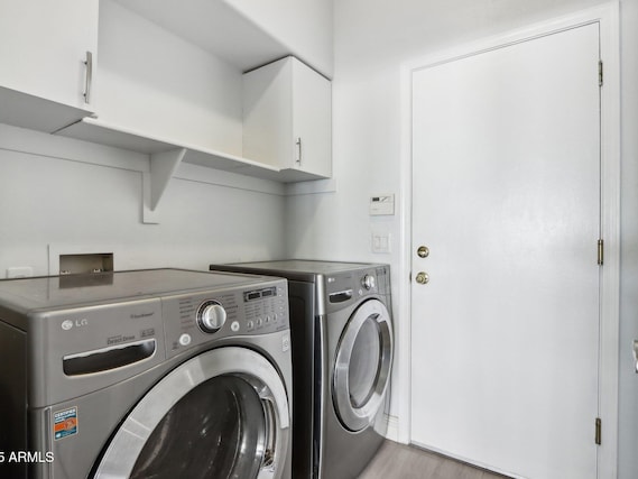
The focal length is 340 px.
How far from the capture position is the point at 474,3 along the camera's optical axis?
5.55ft

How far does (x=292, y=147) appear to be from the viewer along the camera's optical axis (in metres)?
1.83

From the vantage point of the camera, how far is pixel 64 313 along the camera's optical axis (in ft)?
2.19

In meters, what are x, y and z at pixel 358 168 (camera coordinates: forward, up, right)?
(2.05, 0.43, 0.24)

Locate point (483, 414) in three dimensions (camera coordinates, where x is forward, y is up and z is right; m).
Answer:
(1.64, -0.85, 0.81)

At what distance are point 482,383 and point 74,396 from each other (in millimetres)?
1643

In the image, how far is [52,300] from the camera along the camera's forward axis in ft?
2.56

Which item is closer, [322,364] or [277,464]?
[277,464]

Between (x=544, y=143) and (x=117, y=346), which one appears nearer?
(x=117, y=346)

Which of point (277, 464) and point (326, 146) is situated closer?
point (277, 464)

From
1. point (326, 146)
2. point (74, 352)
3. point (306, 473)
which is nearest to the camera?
point (74, 352)

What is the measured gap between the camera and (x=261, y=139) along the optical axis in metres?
1.94

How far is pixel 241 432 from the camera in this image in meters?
1.08

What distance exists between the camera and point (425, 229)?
1.81 meters

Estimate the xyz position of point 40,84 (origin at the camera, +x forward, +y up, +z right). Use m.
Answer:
(0.99, 0.43, -0.78)

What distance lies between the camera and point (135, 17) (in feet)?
5.03

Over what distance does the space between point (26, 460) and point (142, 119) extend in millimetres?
1343

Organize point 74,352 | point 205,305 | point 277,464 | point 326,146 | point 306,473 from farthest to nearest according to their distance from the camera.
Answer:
point 326,146 → point 306,473 → point 277,464 → point 205,305 → point 74,352

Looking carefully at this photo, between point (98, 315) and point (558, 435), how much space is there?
1812 millimetres

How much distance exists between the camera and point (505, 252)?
159 centimetres

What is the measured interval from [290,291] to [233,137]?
1.05m

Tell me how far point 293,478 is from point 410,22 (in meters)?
2.29

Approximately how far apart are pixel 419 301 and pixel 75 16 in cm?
180
